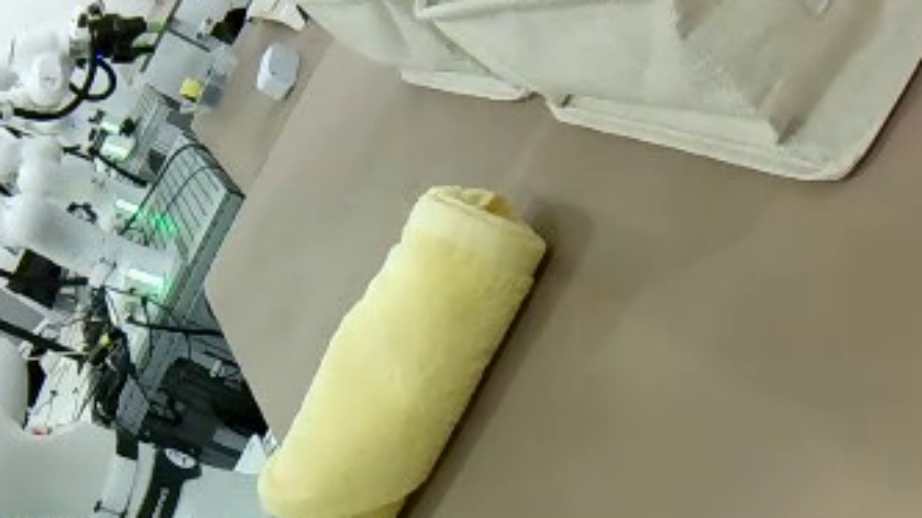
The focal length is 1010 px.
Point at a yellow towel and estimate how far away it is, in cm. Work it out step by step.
Position in the image: (408, 358)
Edges: (336, 330), (467, 402)
Size in the image = sqrt((467 - 336)^2 + (402 - 330)^2) = 149 px
Actual size: about 8.5 cm
Depth = focal length * actual size / size in the image = 1010 * 8.5 / 149 = 57.6 cm
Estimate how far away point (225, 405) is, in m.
2.546
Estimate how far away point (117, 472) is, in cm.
99.6
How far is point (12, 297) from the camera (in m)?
2.501
